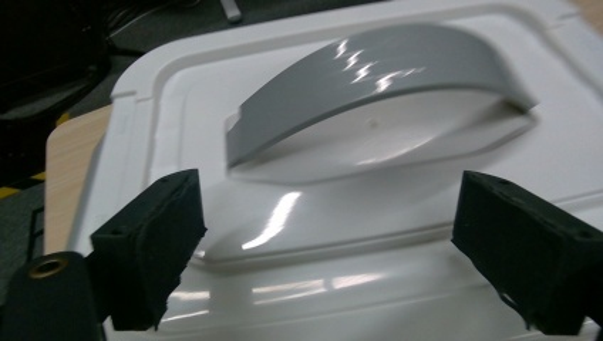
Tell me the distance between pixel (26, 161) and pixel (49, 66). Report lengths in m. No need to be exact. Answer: around 0.5 metres
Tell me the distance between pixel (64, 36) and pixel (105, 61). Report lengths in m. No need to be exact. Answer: around 0.2 metres
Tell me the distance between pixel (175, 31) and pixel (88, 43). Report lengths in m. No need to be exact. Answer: around 0.4 metres
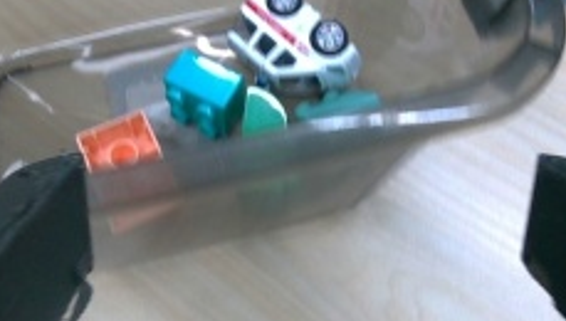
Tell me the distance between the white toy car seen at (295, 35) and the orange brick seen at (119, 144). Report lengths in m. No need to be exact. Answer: around 0.1 metres
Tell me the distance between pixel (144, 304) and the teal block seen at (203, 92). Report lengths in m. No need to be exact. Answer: around 0.1 metres
